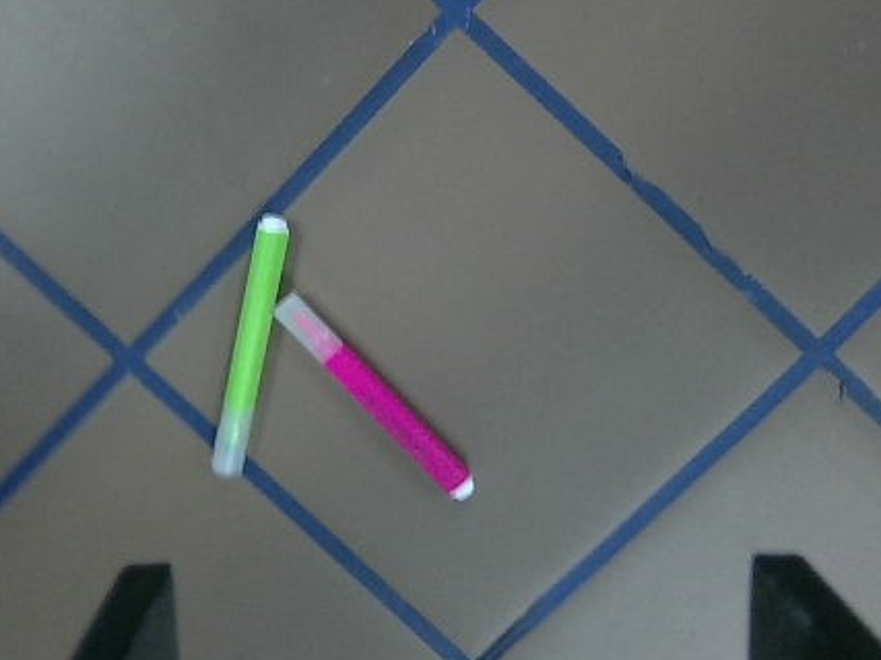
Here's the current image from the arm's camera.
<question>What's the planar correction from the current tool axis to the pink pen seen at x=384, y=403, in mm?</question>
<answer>left by 13 millimeters / down by 58 millimeters</answer>
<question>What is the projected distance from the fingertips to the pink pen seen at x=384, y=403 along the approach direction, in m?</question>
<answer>0.306 meters</answer>
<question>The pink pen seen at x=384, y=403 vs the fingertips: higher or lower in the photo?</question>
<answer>higher</answer>
